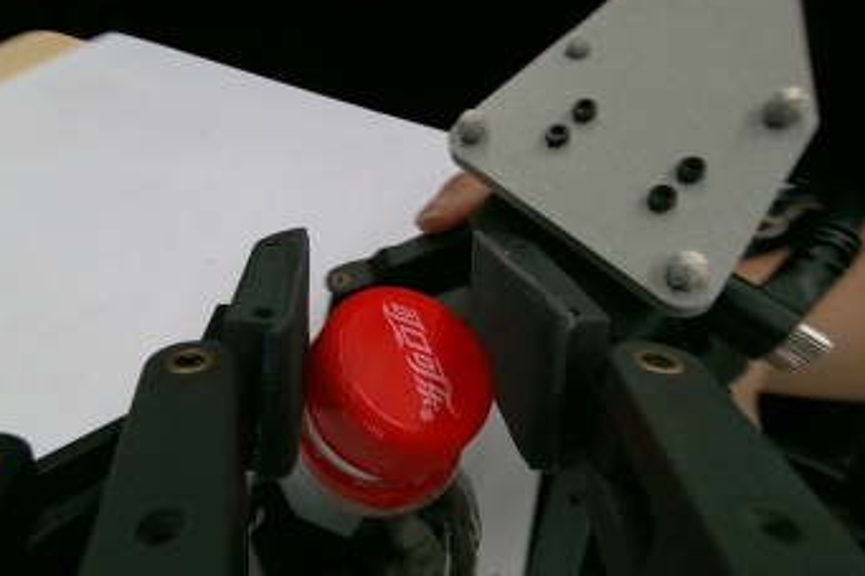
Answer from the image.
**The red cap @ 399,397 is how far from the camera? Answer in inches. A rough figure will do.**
3 inches

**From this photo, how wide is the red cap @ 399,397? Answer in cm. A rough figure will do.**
3 centimetres

